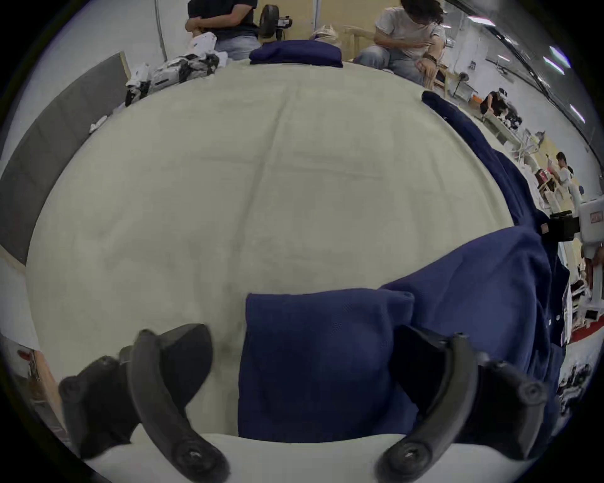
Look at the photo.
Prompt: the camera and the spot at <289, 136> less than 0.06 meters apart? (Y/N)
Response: N.

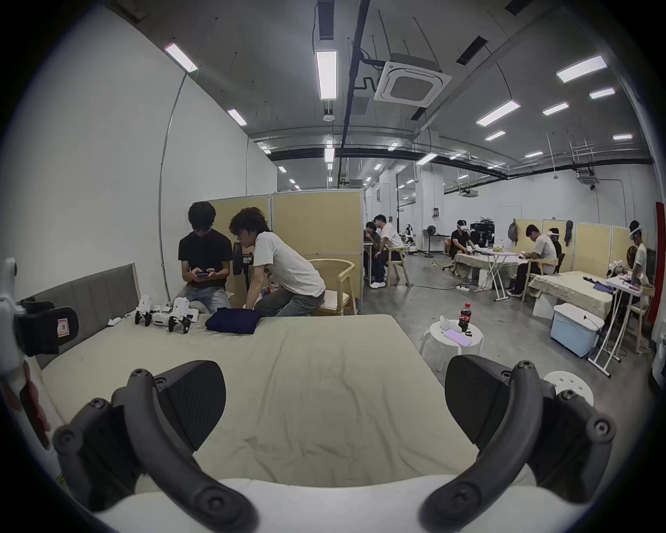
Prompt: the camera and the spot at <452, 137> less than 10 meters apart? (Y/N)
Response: Y.

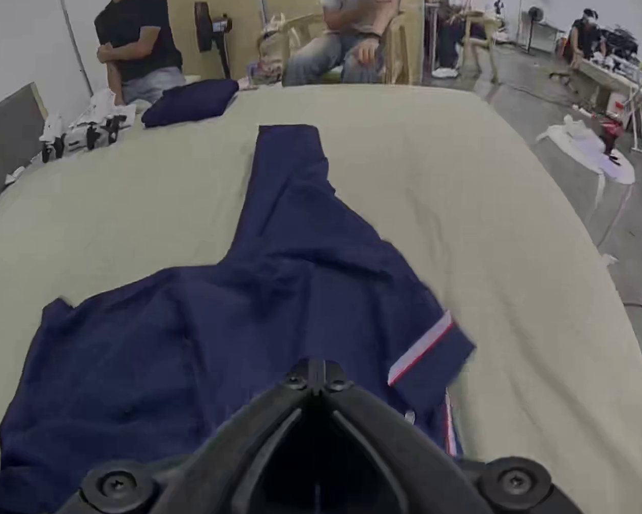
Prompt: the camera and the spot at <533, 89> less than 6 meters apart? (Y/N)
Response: Y.

